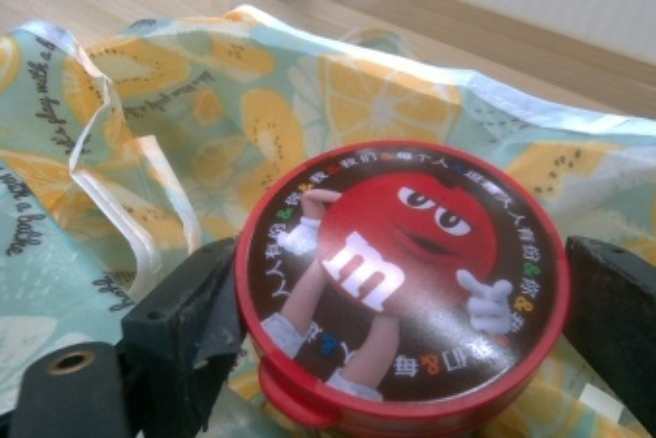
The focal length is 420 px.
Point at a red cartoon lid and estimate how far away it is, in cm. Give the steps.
Pixel: (377, 313)
Endpoints: (238, 278), (566, 278)
Size in pixels = 566 - 238 = 328 px
Physical size ≈ 5.5 cm
Distance from the camera = focal length × physical size / size in pixels = 420 × 5.5 / 328 = 7.0 cm
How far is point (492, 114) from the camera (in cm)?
11.3
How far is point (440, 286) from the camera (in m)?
0.069
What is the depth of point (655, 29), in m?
0.174
